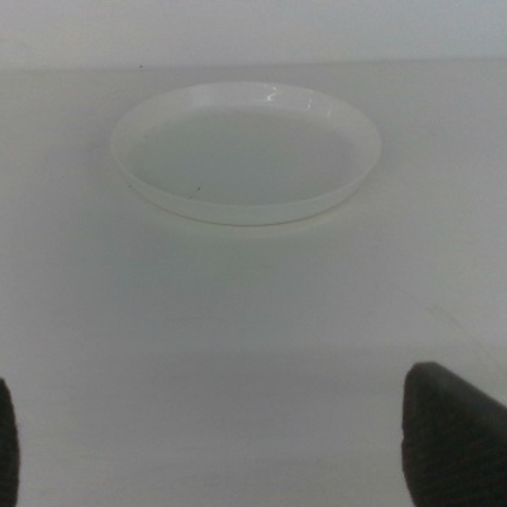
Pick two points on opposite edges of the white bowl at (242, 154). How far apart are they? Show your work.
True size ≈ 18.1 cm
Edge pixels: (113, 153), (379, 153)
Size in pixels = 379 − 113 = 266 px
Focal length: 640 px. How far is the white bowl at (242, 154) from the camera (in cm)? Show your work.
Depth = focal length × true size / size in pixels = 640 × 18.1 / 266 = 43.5 cm
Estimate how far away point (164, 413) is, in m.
0.275
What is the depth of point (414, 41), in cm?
59.1
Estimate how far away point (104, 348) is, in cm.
30.7
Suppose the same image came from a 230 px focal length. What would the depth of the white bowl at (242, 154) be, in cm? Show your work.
Depth = focal length × true size / size in pixels = 230 × 18.1 / 266 = 15.7 cm
